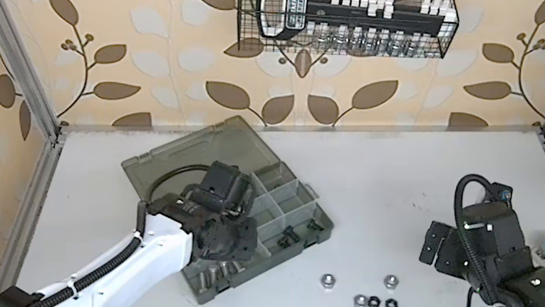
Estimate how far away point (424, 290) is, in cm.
95.4
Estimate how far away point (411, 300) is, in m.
0.951
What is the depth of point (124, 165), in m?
1.155
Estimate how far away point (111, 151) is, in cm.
119.2
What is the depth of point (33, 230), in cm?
107.1
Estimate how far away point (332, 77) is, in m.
1.150
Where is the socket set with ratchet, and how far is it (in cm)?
(347, 18), 85.4 cm
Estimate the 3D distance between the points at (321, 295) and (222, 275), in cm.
18.7
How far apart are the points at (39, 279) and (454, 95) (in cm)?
95.5
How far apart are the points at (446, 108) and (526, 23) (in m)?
0.248
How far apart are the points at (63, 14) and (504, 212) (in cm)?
88.2
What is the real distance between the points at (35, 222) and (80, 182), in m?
0.136
